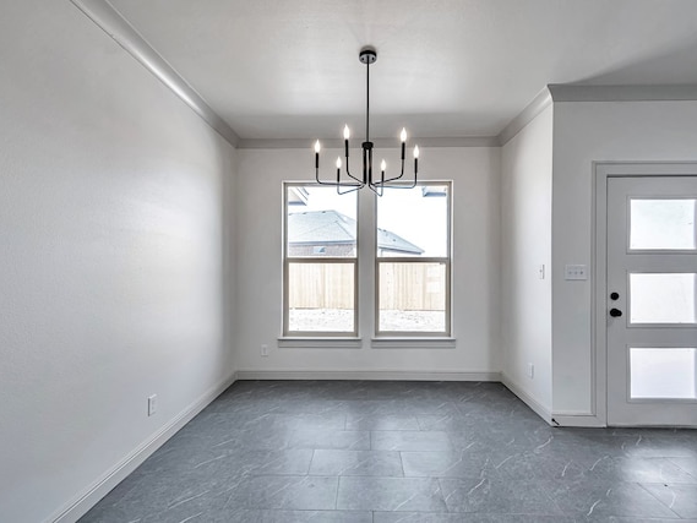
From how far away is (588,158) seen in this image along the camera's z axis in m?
2.91

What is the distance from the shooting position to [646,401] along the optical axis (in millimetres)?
2874

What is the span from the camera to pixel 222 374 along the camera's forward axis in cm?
379

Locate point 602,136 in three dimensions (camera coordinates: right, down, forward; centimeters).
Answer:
(201, -99, 290)

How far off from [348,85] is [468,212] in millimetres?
1957

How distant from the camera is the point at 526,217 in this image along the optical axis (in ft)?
11.3

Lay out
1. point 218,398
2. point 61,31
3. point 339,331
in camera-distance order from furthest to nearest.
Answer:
point 339,331
point 218,398
point 61,31

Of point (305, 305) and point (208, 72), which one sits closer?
point (208, 72)

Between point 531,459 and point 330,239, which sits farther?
point 330,239

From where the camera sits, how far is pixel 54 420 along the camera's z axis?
1732mm

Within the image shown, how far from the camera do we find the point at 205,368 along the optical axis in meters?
3.39

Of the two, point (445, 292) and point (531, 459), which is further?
point (445, 292)

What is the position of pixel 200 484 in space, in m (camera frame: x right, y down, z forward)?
(-0.85, 1.29, 2.18)

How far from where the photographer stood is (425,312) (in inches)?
165

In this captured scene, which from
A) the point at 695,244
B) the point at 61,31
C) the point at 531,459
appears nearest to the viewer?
the point at 61,31

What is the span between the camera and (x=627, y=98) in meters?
2.87

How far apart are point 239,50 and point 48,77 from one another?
1.11 metres

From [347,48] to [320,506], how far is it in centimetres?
270

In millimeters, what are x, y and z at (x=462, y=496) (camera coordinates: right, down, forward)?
(627, 1290, 2033)

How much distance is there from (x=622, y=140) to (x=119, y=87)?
11.7ft

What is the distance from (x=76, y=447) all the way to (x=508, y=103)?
3.82 metres

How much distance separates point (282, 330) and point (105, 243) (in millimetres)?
2352

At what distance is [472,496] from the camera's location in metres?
2.04
